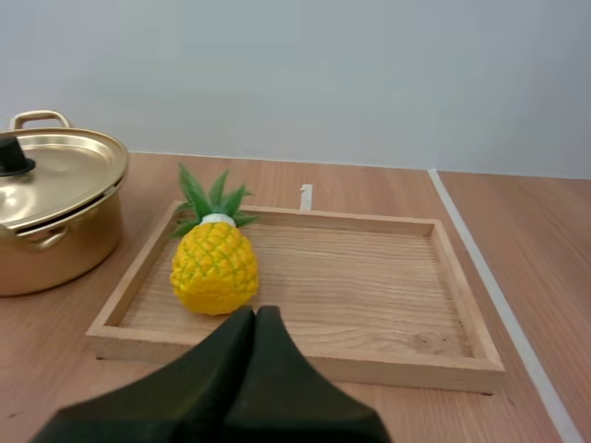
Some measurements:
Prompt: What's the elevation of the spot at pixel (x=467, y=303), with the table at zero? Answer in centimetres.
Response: About 2.2 cm.

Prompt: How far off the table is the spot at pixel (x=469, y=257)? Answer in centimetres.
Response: About 0.0 cm.

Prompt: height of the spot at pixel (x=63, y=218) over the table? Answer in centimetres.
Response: About 6.8 cm.

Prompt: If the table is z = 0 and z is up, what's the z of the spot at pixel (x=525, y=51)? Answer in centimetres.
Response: About 14.8 cm.

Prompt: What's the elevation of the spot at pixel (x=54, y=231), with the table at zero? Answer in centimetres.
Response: About 6.0 cm.

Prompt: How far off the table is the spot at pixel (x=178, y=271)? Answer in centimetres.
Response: About 5.4 cm.

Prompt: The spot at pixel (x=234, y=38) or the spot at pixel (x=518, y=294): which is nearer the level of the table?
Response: The spot at pixel (x=518, y=294).

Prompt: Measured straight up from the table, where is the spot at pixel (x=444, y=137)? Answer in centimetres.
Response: About 4.6 cm.

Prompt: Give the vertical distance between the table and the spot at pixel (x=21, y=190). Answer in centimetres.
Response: About 7.5 cm.

